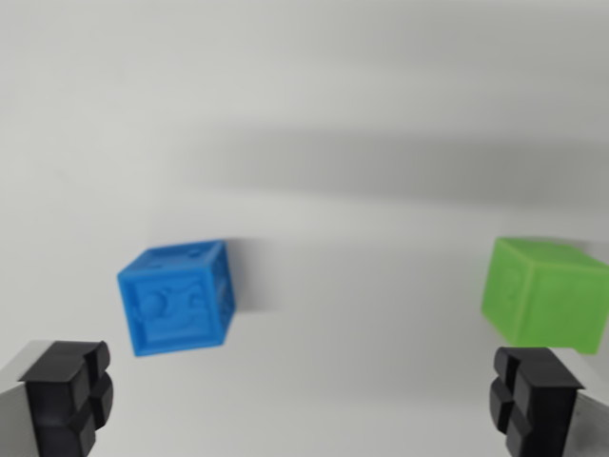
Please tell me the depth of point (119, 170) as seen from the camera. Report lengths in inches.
About 12.4 in.
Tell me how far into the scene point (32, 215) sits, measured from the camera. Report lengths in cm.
About 32.0 cm.
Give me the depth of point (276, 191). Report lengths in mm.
About 320 mm.
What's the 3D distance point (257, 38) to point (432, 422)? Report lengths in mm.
About 294 mm.
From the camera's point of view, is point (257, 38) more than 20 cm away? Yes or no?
Yes.
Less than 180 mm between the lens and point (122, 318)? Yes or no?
No.
